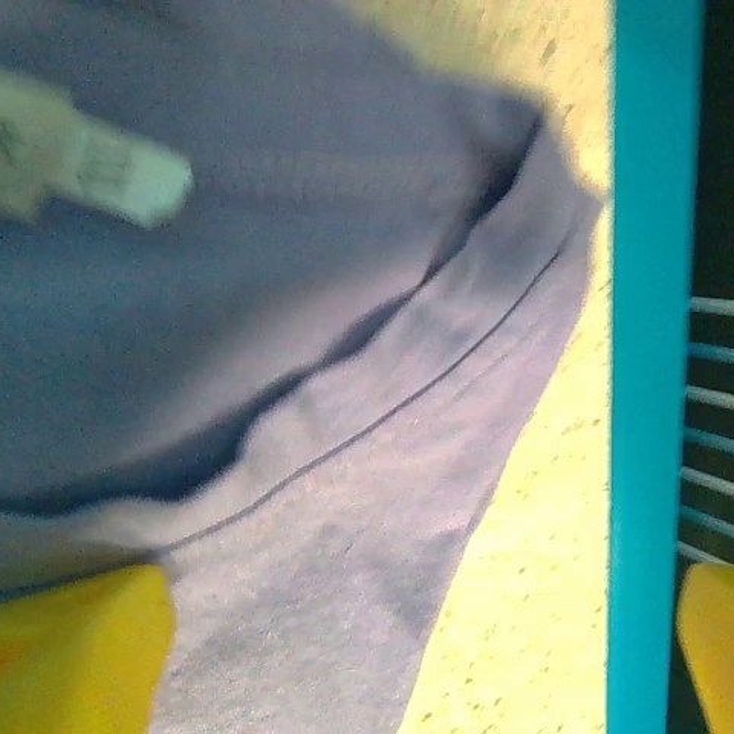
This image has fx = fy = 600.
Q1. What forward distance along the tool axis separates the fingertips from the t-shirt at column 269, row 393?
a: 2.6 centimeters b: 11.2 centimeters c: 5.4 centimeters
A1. c

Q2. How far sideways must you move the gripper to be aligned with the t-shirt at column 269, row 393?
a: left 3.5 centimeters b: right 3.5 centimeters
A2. a

